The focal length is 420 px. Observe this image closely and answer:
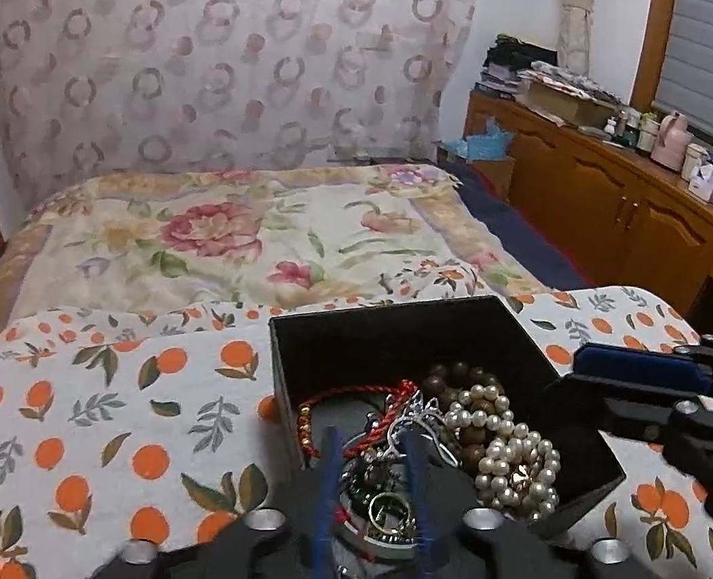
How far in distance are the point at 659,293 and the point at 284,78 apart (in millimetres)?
1787

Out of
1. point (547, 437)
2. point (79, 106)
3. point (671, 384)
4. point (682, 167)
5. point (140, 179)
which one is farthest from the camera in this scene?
point (79, 106)

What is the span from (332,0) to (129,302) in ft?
5.39

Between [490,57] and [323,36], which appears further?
[490,57]

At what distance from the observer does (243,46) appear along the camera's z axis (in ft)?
5.27

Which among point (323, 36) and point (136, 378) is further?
point (323, 36)

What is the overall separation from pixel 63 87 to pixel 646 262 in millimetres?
2478

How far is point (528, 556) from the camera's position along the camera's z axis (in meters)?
0.06

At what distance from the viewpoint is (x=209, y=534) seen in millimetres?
158

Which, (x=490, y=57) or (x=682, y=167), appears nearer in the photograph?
(x=682, y=167)

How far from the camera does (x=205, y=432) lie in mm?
204

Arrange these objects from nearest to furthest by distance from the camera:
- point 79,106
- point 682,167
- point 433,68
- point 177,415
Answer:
point 177,415 < point 682,167 < point 79,106 < point 433,68

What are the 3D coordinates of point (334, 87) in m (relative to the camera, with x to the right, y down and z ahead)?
(-0.114, -0.979, 1.844)

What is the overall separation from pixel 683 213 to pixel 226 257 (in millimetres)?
1369

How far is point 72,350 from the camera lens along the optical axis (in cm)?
23.9

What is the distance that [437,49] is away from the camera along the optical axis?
1828mm

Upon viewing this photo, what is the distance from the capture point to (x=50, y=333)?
0.45 m

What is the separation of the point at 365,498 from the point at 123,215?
3.494 ft

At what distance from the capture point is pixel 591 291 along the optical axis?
0.36 metres

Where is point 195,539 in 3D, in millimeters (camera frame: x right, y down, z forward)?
(-75, 111, 155)

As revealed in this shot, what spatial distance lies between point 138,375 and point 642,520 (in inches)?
12.44

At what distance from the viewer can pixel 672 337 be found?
32.0 cm

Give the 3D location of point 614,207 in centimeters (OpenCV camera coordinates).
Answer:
(94.8, -33.2, 131.8)
